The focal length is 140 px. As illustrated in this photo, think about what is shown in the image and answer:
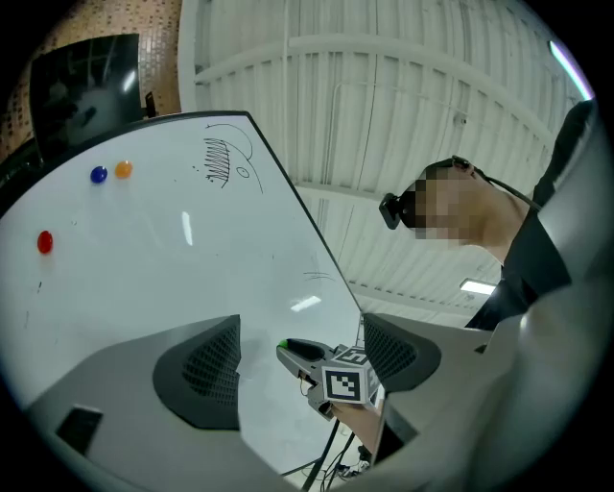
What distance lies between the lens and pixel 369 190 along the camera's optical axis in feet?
4.73

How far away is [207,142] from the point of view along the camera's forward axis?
0.822ft

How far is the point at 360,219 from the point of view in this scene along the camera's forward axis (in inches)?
66.97

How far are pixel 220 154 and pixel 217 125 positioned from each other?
9.5cm

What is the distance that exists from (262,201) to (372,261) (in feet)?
6.91

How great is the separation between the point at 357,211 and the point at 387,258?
2.863 ft

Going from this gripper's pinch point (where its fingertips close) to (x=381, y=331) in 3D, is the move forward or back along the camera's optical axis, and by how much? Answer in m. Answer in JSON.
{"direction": "back", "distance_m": 0.045}

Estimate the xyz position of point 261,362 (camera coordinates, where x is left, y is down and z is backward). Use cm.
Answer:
(10.0, 26.5, -26.4)

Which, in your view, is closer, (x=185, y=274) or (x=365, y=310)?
(x=185, y=274)

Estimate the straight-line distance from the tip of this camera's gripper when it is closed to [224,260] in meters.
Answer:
0.22

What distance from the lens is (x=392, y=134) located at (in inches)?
39.39

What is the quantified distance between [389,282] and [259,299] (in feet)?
8.38

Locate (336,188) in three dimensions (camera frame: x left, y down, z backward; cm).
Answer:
(-32.1, -59.8, -148.3)

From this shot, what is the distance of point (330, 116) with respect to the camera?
1073mm

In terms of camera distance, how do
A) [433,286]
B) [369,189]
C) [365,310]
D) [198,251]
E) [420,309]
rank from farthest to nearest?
[365,310]
[420,309]
[433,286]
[369,189]
[198,251]

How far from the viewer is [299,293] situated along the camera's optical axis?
0.42 meters

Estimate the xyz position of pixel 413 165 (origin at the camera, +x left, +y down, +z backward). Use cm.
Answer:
(-102.6, -75.8, -110.9)

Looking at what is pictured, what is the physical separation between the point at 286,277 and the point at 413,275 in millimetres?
2415

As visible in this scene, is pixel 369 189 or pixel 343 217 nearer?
pixel 369 189

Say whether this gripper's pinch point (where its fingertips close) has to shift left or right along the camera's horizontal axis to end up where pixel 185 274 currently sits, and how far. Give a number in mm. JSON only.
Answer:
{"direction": "left", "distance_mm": 205}

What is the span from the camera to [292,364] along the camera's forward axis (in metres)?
0.22

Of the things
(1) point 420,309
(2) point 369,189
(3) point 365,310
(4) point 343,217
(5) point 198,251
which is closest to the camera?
(5) point 198,251

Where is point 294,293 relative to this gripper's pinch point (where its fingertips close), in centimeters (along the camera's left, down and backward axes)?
(4.3, 8.7, -29.0)

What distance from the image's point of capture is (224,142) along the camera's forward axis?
289 millimetres

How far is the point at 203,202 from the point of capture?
0.24m

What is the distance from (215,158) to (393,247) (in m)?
2.08

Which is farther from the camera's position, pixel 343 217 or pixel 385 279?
pixel 385 279
